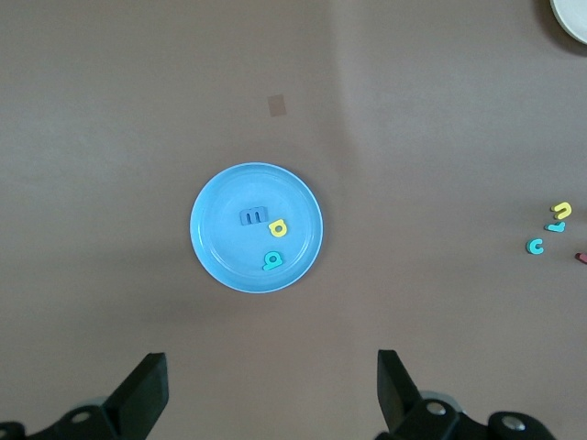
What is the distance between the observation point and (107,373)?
1.929 feet

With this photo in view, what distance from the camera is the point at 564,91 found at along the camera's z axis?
0.533 m

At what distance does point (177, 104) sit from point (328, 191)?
262mm

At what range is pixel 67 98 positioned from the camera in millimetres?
525

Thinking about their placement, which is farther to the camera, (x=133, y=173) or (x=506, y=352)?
(x=506, y=352)

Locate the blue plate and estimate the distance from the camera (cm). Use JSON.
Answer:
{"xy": [218, 255], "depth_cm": 55.2}

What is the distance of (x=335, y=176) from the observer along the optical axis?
547 millimetres

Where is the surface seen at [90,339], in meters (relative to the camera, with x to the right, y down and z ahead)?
(-0.339, 0.190, 0.579)

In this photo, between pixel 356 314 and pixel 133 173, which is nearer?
pixel 133 173

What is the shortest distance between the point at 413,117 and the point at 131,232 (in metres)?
0.469

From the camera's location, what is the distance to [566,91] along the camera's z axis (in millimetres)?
533

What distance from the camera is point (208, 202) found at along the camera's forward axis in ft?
1.756

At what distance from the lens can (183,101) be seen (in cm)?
52.8

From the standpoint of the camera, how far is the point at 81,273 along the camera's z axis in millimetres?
563

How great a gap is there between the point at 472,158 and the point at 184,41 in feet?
1.530

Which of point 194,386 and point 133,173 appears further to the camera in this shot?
point 194,386

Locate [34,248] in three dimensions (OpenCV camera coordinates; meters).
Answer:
(-0.414, 0.039, 0.557)

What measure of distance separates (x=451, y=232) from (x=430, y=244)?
0.124 ft
